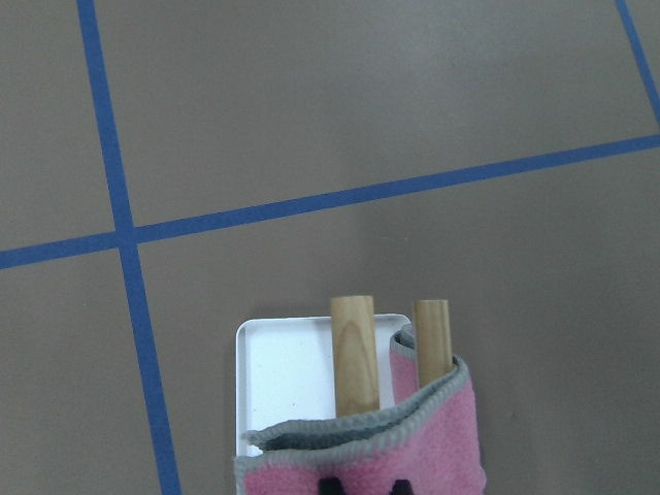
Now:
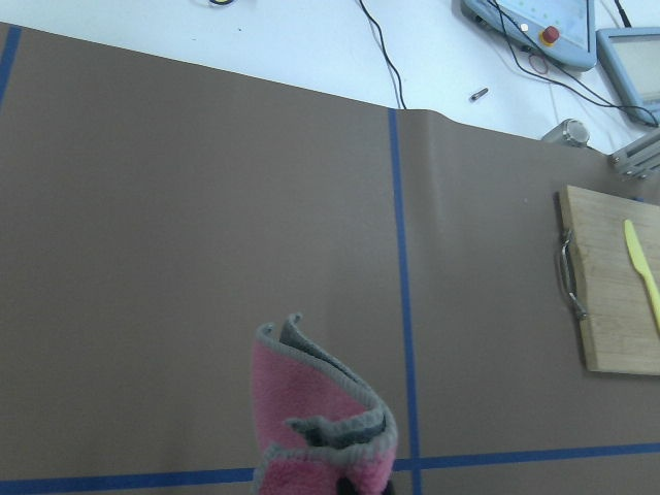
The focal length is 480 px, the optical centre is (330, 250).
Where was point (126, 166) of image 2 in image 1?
out of view
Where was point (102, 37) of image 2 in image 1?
out of view
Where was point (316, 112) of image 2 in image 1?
out of view
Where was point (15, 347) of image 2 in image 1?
[191, 71]
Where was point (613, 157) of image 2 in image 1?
out of view
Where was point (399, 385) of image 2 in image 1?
[624, 56]
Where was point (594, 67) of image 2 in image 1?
out of view
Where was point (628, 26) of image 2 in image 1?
out of view
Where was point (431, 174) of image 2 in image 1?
out of view
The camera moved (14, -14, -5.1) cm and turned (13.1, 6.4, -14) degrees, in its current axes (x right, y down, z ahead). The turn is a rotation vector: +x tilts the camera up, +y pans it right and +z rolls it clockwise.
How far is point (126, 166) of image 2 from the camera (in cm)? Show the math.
In image 1: out of view, so can't triangulate
Estimated depth ≈ 44.4 cm
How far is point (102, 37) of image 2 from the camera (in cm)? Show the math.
In image 1: out of view, so can't triangulate
Estimated depth ≈ 59.2 cm
